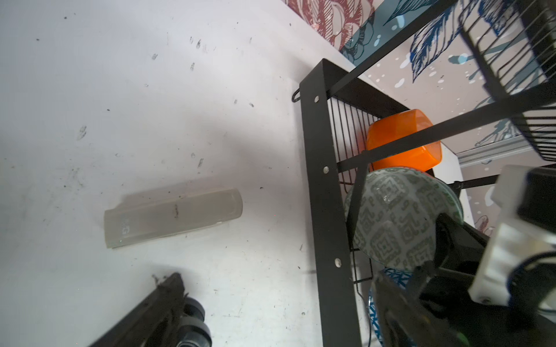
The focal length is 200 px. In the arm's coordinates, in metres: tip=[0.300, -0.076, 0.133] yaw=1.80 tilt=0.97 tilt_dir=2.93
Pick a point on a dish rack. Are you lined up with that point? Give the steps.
Dish rack: at (342, 105)
Going straight down, the gripper lands at: (207, 267)
Error right in the picture ≈ 0.210 m
Error up in the picture ≈ 0.253 m
Picture right, in the arm's axes = (cos(yaw), sin(yaw)) = (cos(1.80), sin(1.80)) = (-0.227, 0.974)
Picture up, in the arm's axes = (-sin(yaw), cos(yaw)) = (-0.974, -0.227)
Move = error right × picture right + error up × picture up = 0.210 × (-0.227, 0.974) + 0.253 × (-0.974, -0.227) = (-0.294, 0.147) m
Target = tip + move = (0.300, -0.076) + (-0.294, 0.147) = (0.006, 0.071) m
Distance to move = √((-0.294)² + 0.147²) = 0.329 m
Lined up (within 0.02 m)? 0.329 ≥ 0.02, so no
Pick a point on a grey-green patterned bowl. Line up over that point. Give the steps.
Grey-green patterned bowl: at (404, 200)
Going straight down, the gripper lands at: (207, 267)
Error right in the picture ≈ 0.222 m
Error up in the picture ≈ 0.071 m
Picture right, in the arm's axes = (cos(yaw), sin(yaw)) = (cos(1.80), sin(1.80)) = (-0.227, 0.974)
Picture up, in the arm's axes = (-sin(yaw), cos(yaw)) = (-0.974, -0.227)
Move = error right × picture right + error up × picture up = 0.222 × (-0.227, 0.974) + 0.071 × (-0.974, -0.227) = (-0.120, 0.200) m
Target = tip + move = (0.300, -0.076) + (-0.120, 0.200) = (0.180, 0.124) m
Distance to move = √((-0.120)² + 0.200²) = 0.233 m
Lined up before moving (within 0.02 m)? 0.233 ≥ 0.02, so no
